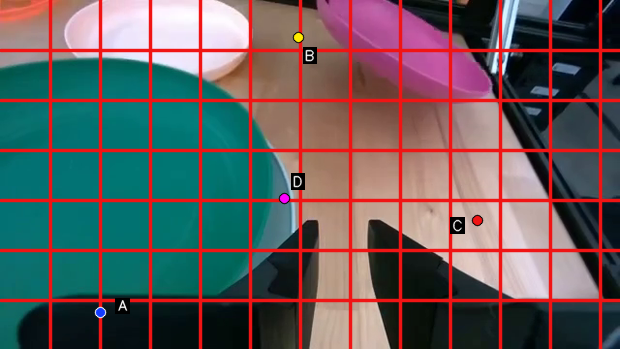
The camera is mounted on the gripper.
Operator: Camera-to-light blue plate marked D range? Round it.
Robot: ~22 cm
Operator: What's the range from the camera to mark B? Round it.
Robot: ~41 cm
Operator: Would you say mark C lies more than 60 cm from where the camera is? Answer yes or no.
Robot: no
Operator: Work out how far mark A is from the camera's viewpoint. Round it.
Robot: ~4 cm
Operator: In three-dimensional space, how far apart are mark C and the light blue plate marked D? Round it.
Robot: ~16 cm
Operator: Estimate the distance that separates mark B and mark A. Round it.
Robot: ~42 cm
